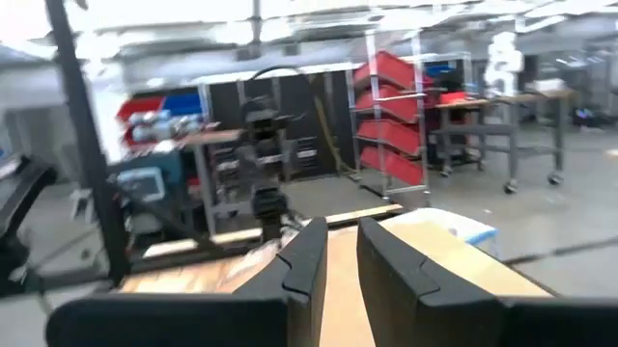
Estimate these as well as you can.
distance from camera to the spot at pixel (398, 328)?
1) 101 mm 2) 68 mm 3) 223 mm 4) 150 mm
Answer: 2
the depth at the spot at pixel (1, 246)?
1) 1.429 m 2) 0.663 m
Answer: 2
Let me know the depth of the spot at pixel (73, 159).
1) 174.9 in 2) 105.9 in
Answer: 2
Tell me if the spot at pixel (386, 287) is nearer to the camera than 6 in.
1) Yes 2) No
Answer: 1
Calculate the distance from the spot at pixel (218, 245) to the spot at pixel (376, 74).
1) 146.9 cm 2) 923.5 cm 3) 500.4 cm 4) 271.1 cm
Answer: 4
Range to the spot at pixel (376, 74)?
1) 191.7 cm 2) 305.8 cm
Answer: 2
